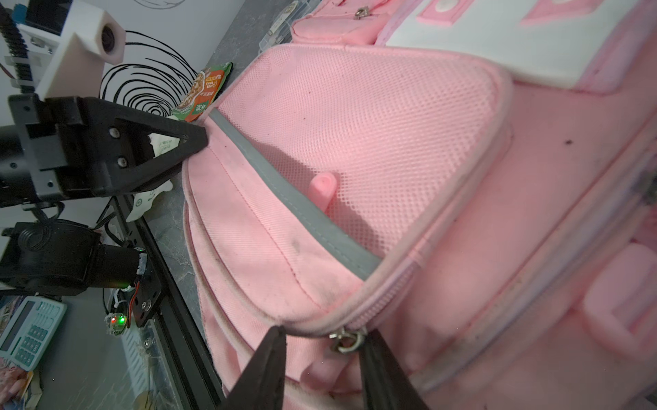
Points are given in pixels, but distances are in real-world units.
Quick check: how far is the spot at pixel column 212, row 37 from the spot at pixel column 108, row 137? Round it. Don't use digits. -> fifty-eight centimetres
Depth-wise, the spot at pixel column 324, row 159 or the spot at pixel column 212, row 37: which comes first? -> the spot at pixel column 324, row 159
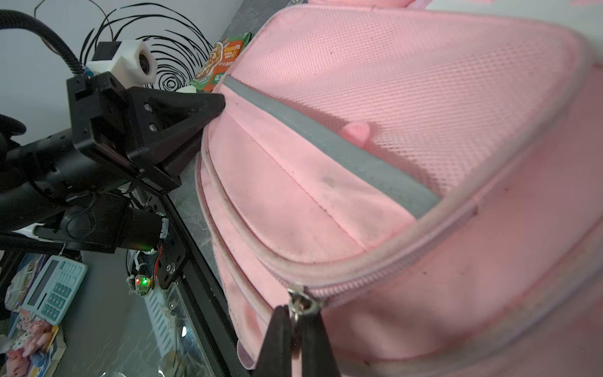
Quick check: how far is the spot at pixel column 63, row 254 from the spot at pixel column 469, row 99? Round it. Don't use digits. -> eighty-seven centimetres
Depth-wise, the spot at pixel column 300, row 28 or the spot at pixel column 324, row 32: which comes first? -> the spot at pixel column 324, row 32
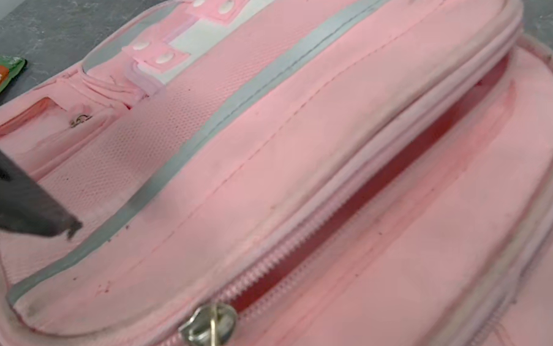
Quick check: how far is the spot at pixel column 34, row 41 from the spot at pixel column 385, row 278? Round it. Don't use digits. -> fifty-six centimetres
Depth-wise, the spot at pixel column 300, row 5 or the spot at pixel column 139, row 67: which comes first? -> the spot at pixel column 300, row 5
